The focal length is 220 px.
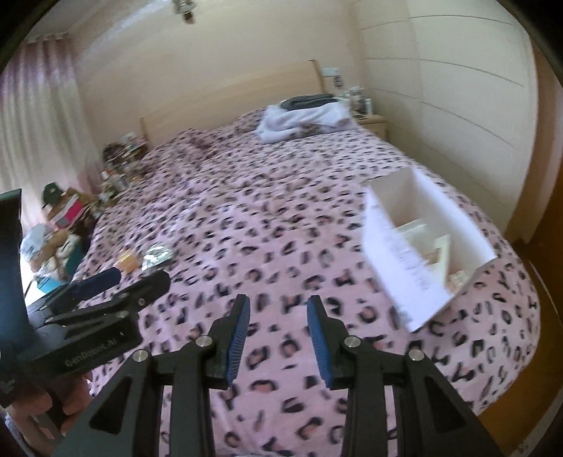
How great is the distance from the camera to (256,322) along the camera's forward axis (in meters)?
0.371

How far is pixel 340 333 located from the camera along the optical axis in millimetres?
86

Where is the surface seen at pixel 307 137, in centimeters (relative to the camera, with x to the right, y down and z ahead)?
(15.9, -54.5, 102.1)

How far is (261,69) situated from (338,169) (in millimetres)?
1459

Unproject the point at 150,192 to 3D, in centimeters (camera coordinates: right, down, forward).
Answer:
(-64.8, -25.5, 95.4)

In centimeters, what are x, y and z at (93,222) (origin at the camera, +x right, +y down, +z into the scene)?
(-140.9, -15.2, 121.3)

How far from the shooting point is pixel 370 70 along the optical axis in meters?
1.311

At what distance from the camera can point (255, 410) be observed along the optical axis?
0.263m

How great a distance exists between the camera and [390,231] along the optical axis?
0.258 m

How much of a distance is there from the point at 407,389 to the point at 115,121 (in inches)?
97.78

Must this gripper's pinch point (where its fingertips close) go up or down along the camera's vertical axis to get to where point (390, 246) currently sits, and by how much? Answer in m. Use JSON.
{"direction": "up", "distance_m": 0.031}

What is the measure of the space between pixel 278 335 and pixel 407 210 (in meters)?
0.326

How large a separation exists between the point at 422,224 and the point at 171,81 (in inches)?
82.86

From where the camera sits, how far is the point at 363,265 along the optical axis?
0.397m

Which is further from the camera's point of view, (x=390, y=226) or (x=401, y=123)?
(x=401, y=123)

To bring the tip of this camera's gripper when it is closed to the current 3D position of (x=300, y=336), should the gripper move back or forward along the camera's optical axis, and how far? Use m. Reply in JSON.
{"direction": "forward", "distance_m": 0.204}

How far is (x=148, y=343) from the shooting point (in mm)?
386

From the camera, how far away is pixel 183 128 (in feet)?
5.285

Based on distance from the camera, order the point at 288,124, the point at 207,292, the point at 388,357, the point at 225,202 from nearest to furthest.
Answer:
1. the point at 388,357
2. the point at 207,292
3. the point at 225,202
4. the point at 288,124

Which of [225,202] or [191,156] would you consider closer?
[225,202]

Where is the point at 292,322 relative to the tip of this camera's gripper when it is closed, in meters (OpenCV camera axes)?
(0.025, 0.103, 0.227)

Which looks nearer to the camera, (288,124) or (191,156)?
(288,124)

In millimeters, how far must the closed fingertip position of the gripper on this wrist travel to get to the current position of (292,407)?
250

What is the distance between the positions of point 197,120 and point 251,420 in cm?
201.8

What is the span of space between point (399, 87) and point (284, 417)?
1.826m

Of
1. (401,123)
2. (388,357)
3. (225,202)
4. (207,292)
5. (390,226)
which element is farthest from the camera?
(401,123)

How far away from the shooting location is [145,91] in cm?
134.5
